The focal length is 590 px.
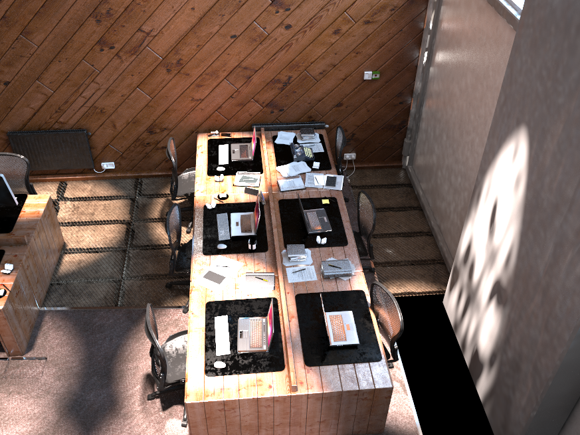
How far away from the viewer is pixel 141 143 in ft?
26.6

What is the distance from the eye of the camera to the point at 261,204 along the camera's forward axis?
679 centimetres

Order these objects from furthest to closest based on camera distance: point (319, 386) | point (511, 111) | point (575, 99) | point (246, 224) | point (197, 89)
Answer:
point (197, 89) > point (246, 224) > point (319, 386) > point (511, 111) > point (575, 99)

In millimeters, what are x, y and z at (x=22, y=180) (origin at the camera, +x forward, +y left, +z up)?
(7108, 3210, 448)

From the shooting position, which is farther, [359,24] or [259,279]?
[359,24]

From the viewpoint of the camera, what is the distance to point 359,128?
27.1 feet

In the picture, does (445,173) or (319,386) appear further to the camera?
(445,173)

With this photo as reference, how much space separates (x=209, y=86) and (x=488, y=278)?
4.32 metres

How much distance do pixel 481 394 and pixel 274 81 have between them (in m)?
4.52

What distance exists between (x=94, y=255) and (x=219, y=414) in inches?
121

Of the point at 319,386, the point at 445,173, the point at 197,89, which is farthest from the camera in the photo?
the point at 197,89

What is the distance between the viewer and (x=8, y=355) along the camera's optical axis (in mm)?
5999

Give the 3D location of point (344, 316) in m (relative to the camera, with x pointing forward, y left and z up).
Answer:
(5.47, -0.51, -0.92)

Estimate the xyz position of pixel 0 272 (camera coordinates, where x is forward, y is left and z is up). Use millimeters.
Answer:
(5899, 2876, -548)

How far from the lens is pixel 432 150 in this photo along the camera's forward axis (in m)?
7.62

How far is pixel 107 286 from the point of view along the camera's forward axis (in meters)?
6.79

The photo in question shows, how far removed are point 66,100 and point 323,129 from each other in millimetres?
3379

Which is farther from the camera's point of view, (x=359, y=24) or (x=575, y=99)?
(x=359, y=24)

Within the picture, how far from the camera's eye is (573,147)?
12.5 ft

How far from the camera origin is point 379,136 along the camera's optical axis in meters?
8.38

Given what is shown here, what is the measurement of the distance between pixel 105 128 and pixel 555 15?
19.0 feet

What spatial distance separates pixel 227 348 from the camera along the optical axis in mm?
5200

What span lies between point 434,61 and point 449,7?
0.75 metres
